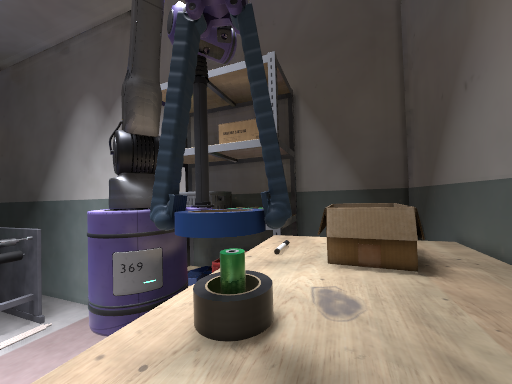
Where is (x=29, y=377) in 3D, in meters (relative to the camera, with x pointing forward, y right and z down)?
(1.356, -1.402, 1.148)

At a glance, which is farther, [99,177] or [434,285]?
[99,177]

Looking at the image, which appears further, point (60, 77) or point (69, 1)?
point (60, 77)

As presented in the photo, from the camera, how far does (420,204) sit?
1.083 m

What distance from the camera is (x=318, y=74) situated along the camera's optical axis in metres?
1.459

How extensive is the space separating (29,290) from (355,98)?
10.377ft

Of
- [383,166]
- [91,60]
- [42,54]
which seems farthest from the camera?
[42,54]

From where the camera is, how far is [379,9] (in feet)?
4.369

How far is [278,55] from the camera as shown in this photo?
1.560 meters

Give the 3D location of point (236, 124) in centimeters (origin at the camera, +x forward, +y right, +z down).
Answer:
(129.0, -11.5, -39.7)

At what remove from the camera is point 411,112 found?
1173 millimetres

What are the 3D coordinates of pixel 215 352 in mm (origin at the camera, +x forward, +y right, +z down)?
(248, -46, 181)

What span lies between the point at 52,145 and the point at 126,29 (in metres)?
1.569

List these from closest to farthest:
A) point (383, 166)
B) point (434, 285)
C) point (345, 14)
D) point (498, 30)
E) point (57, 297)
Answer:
1. point (434, 285)
2. point (498, 30)
3. point (383, 166)
4. point (345, 14)
5. point (57, 297)

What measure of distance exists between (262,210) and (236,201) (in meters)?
1.418

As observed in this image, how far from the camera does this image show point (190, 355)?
0.244 m

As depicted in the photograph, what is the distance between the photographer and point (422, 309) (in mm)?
325

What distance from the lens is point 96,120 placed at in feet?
7.422

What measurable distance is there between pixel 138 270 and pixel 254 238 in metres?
1.060

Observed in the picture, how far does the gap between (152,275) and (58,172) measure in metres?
2.738

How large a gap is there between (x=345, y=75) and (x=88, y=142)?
251.3cm

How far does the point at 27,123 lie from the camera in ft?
8.965

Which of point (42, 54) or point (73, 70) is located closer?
point (73, 70)
